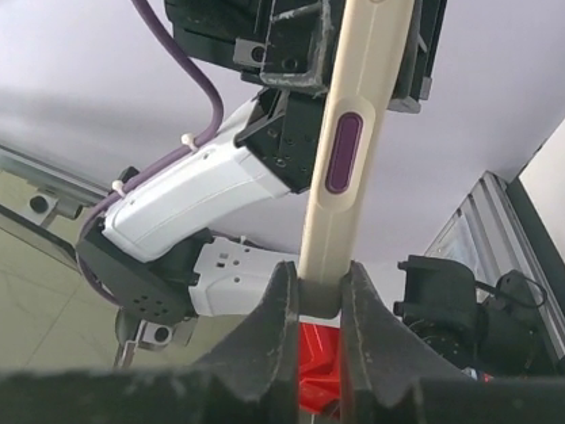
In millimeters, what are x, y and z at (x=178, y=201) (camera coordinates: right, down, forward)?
(-77, -8, 400)

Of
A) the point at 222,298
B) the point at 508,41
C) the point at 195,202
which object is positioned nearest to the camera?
the point at 195,202

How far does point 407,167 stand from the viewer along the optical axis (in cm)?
75.8

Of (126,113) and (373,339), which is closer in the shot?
(373,339)

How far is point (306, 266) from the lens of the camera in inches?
4.94

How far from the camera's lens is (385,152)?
2.456ft

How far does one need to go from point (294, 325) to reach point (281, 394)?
0.034 m

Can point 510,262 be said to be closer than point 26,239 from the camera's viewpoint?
Yes

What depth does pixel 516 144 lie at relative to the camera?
2.350 feet

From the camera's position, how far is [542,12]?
0.616 m

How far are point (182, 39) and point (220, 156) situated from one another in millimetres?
84

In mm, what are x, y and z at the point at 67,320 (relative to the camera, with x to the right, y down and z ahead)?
(-1023, 517, 2611)

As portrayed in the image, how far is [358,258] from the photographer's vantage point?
86.3 cm

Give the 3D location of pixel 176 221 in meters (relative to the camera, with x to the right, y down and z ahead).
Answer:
(-0.081, 0.007, 0.415)

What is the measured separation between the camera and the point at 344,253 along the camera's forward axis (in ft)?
0.404

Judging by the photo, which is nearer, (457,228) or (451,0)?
(451,0)

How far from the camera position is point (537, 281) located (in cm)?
53.2

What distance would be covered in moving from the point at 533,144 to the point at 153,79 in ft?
1.735

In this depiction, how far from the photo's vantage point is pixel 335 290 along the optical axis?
0.419 feet

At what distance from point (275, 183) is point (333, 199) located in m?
0.243

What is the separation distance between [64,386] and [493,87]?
0.726 m

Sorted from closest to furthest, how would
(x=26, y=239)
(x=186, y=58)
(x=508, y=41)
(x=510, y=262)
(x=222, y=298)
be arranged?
(x=186, y=58)
(x=222, y=298)
(x=510, y=262)
(x=508, y=41)
(x=26, y=239)

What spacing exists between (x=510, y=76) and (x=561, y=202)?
0.666 feet
